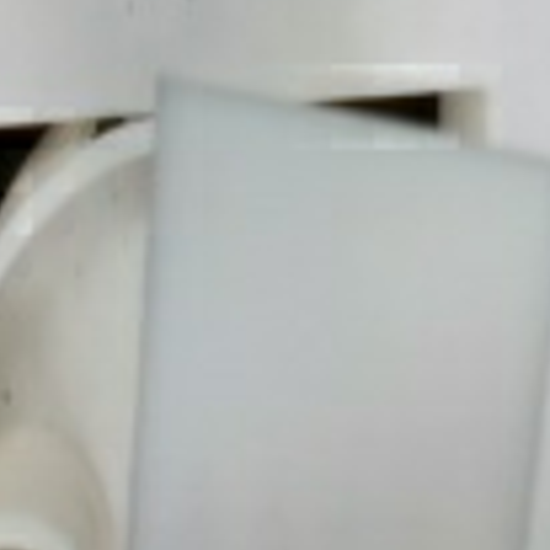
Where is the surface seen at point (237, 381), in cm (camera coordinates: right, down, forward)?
(-0.3, 0.5, 6.9)

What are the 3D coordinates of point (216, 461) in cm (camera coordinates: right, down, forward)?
(-0.5, 0.9, 7.0)

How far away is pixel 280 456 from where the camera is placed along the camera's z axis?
0.230 feet

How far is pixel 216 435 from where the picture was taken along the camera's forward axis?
7.0cm

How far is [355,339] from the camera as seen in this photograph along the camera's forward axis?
6.9 centimetres

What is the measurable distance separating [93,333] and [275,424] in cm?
10.0

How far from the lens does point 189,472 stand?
70 mm

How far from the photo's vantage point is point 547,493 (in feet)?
0.50

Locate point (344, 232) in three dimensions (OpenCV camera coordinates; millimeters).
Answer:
(5, -2, 67)

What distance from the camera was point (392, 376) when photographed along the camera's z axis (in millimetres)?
69

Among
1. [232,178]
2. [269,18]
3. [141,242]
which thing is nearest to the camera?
[232,178]

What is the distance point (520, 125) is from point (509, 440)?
7.6 cm

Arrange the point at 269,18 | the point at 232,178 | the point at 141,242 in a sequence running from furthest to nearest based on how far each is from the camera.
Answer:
the point at 141,242 > the point at 269,18 > the point at 232,178

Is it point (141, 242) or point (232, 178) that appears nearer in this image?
point (232, 178)

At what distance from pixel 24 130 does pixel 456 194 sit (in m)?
0.12

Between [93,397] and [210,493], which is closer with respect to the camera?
[210,493]

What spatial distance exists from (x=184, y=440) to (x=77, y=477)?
3.91 inches

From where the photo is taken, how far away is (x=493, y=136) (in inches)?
5.52

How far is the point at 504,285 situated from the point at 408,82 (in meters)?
0.07

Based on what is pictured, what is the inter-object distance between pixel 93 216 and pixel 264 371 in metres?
0.10

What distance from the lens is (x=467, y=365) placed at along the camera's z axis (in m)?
0.07

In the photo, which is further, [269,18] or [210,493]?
[269,18]

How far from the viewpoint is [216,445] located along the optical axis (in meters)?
0.07
